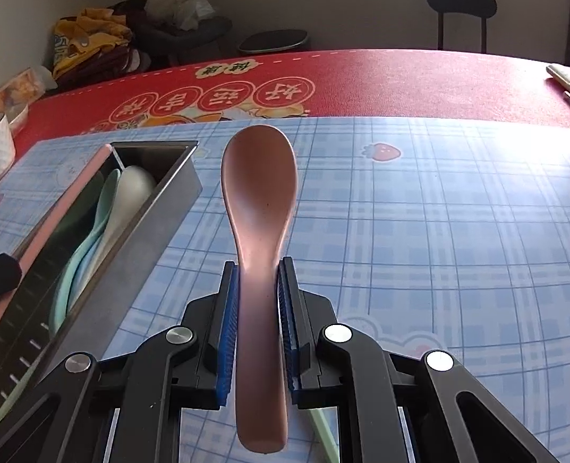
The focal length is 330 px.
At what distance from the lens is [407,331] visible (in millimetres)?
153

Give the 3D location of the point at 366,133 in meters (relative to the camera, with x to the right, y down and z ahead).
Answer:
(0.072, -0.083, 0.270)

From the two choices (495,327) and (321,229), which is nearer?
(495,327)

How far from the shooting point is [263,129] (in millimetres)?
159

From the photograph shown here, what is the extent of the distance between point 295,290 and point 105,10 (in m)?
1.064

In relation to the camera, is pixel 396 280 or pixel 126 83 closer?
pixel 396 280

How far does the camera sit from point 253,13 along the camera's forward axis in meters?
0.974

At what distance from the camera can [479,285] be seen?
0.160 meters

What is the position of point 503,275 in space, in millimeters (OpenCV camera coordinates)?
(127, 29, 160)

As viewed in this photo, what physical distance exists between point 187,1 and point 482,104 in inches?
36.73

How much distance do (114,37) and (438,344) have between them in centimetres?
98.9

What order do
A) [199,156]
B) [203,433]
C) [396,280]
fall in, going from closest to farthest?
[203,433] < [396,280] < [199,156]

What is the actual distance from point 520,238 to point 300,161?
0.575ft

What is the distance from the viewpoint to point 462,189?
0.686ft

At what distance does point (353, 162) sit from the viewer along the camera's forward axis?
24.7cm

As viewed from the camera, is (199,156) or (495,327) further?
(199,156)

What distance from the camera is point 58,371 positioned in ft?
0.195

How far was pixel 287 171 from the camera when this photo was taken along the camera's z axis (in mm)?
151

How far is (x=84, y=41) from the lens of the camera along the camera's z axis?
0.668 meters

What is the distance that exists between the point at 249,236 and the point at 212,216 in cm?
10.1

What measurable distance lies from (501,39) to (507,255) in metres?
1.173

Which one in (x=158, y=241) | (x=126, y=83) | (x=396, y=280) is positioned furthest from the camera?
(x=126, y=83)

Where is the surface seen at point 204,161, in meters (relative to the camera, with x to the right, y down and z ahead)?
(-0.070, -0.061, 0.278)
